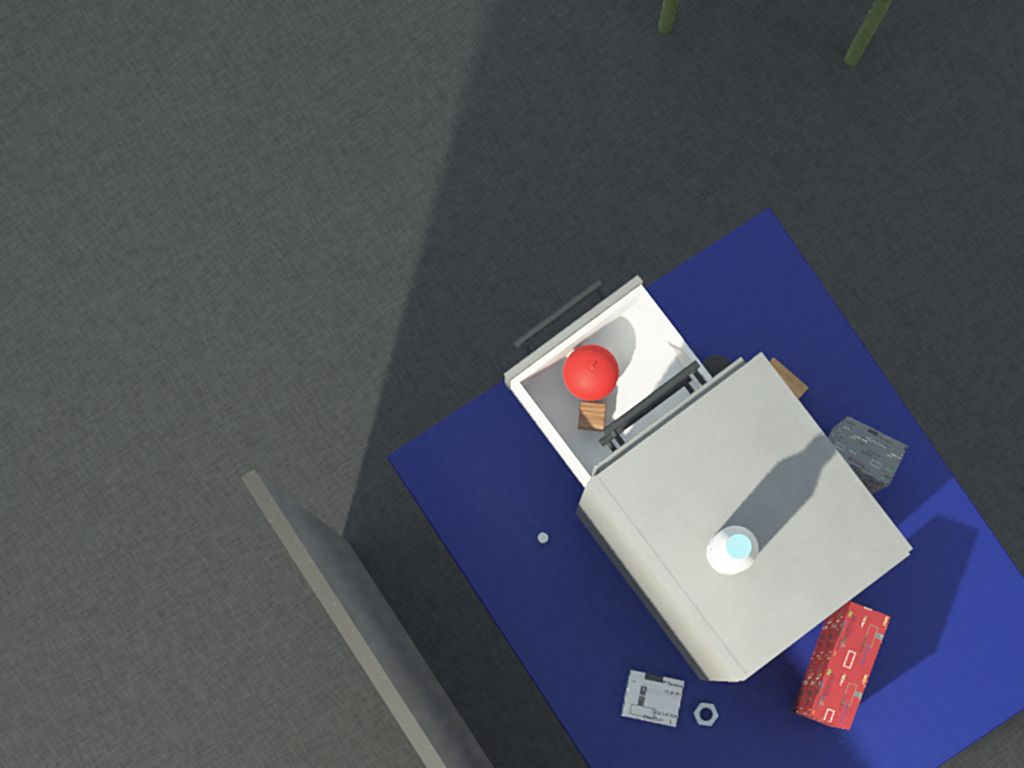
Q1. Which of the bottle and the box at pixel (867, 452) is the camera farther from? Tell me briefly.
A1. It would be the box.

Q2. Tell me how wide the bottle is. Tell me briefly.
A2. 0.05 metres wide.

